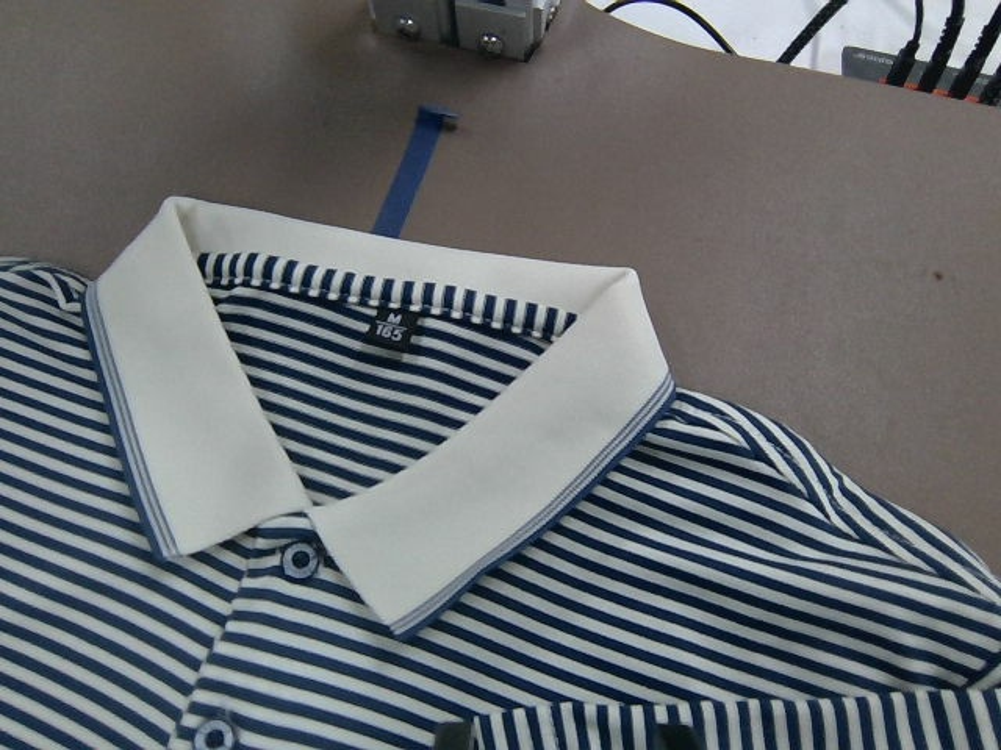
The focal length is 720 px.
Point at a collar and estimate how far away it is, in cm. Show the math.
Position in the image: (210, 472)
Endpoints: (101, 386), (611, 468)
Apparent size = √((611 − 101)² + (468 − 386)²) = 517 px
True size ≈ 15.8 cm
Distance = focal length × true size ÷ apparent size = 720 × 15.8 ÷ 517 = 22.0 cm
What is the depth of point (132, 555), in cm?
21.3
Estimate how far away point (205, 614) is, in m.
0.20
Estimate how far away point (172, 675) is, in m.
0.20
